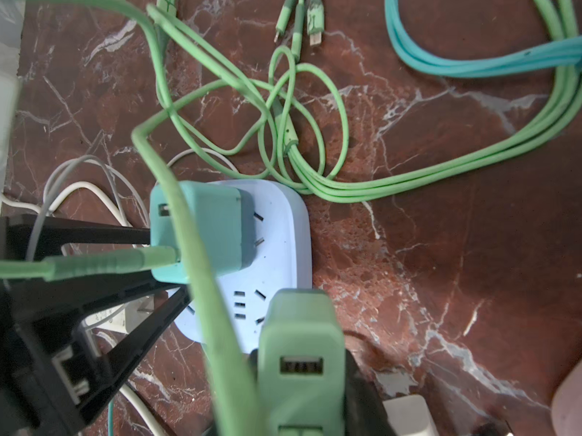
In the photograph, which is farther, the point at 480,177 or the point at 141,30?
the point at 141,30

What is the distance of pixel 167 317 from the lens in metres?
0.138

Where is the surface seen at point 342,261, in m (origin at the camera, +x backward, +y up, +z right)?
(-0.153, -0.025, 0.032)

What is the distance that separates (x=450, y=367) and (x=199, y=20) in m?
0.290

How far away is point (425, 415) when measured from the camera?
11.6 cm

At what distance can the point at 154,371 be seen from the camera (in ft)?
0.743

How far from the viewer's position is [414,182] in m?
0.131

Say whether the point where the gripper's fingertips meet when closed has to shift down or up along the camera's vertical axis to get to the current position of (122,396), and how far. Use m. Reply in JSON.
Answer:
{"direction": "down", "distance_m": 0.114}

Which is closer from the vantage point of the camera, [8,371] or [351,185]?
[8,371]

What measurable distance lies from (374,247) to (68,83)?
38.0 centimetres

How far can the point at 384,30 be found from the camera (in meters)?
0.144

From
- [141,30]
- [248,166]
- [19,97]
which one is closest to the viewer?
[248,166]

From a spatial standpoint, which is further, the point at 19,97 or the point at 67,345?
the point at 19,97

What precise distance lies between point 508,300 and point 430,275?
35 mm

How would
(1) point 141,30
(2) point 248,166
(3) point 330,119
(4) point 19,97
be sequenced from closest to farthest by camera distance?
(3) point 330,119
(2) point 248,166
(1) point 141,30
(4) point 19,97

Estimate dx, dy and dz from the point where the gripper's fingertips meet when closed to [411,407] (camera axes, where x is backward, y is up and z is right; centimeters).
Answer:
(-3.1, -4.1, 6.1)

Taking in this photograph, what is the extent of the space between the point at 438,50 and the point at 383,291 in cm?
12.9

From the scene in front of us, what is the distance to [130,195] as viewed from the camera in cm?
24.3

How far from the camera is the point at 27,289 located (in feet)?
0.304

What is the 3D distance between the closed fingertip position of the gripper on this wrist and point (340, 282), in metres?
0.068

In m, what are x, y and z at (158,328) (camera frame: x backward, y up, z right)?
(-0.134, -0.056, -0.071)

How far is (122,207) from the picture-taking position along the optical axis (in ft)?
0.811

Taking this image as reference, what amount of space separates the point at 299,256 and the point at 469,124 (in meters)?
0.111

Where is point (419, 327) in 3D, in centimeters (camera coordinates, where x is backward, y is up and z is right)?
(-13.4, -5.7, 7.1)

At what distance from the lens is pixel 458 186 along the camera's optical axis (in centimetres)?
12.7

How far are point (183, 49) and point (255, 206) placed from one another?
0.537ft

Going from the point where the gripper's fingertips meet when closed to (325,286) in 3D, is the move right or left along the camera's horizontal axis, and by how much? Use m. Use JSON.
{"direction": "right", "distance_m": 0.020}
